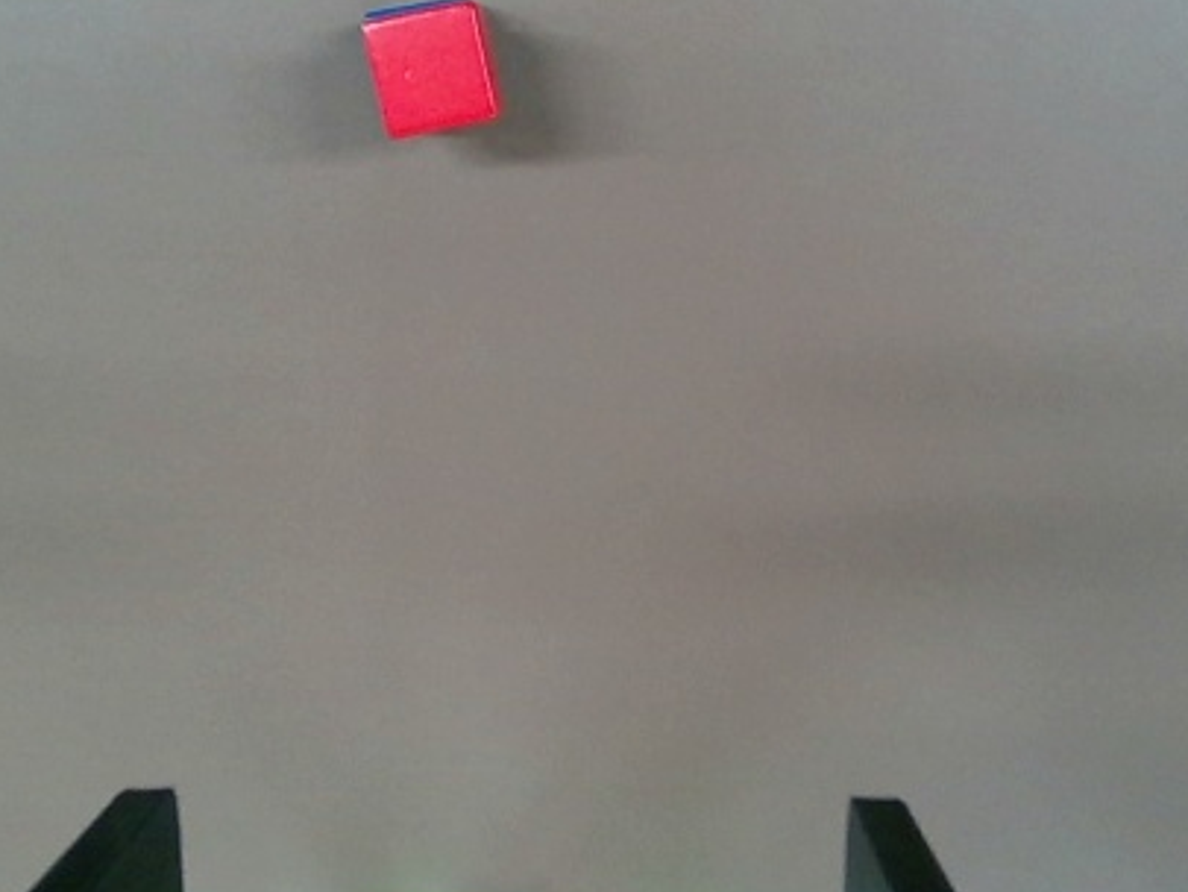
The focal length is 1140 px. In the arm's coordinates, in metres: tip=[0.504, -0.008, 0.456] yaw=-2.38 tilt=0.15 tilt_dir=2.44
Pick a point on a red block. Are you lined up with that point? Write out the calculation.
Red block: at (432, 68)
Where the gripper would land: (556, 299)
Error right in the image ≈ -0.051 m
Error up in the image ≈ 0.116 m
Image right, in the arm's axes = (cos(yaw), sin(yaw)) = (cos(-2.38), sin(-2.38)) = (-0.724, -0.690)
Image up, in the arm's axes = (-sin(yaw), cos(yaw)) = (0.690, -0.724)
Move = error right * image right + error up * image up = -0.051 * (-0.724, -0.690) + 0.116 * (0.690, -0.724) = (0.117, -0.049) m
New position = tip + move = (0.504, -0.008) + (0.117, -0.049) = (0.621, -0.057) m
Distance to move = sqrt(0.117^2 + (-0.049)^2) = 0.127 m
Lined up (within 0.02 m)? 0.127 >= 0.02, so no
